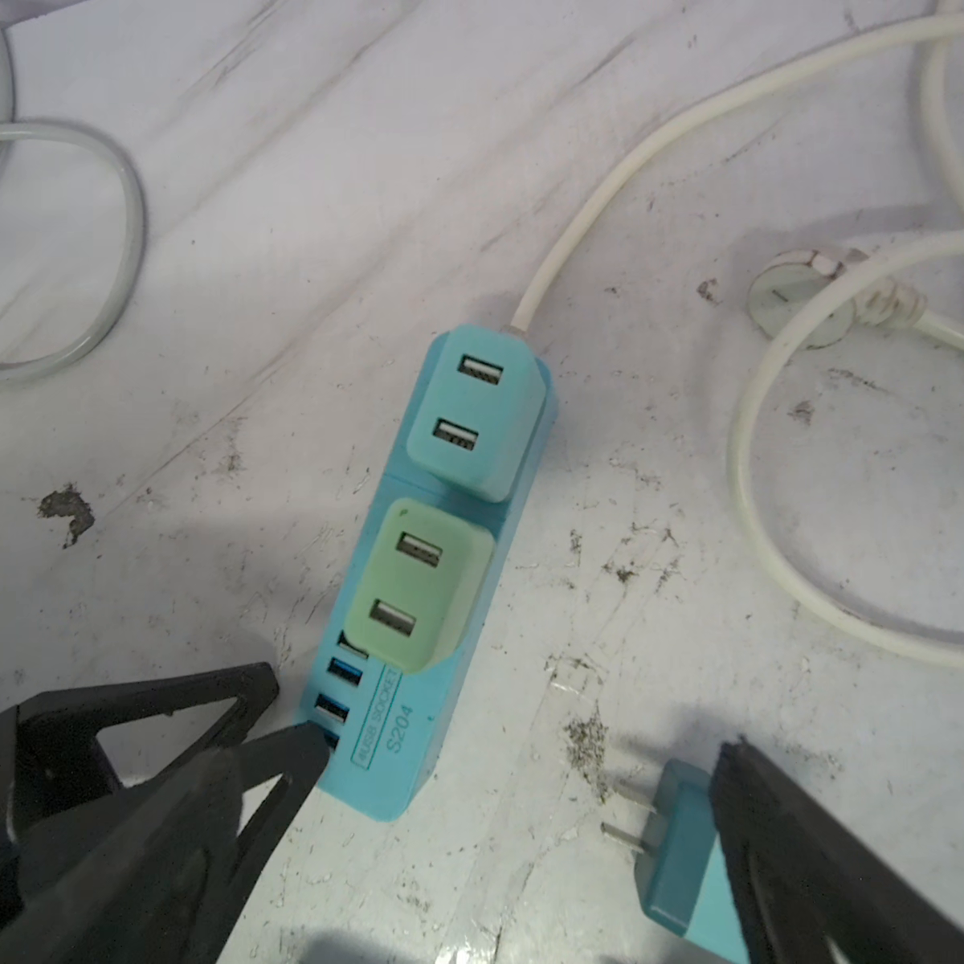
**Question:** If the teal plug at pixel (479, 418) and the loose teal adapter exchange spots in this image, where does the teal plug at pixel (479, 418) sit relative to the loose teal adapter, right or left?
(a) right
(b) left
**Answer:** (a) right

**Question:** Sweeping your gaze from the left side of the picture, which of the light-blue power strip or the loose teal adapter would you notice earlier?
(a) the loose teal adapter
(b) the light-blue power strip
**Answer:** (b) the light-blue power strip

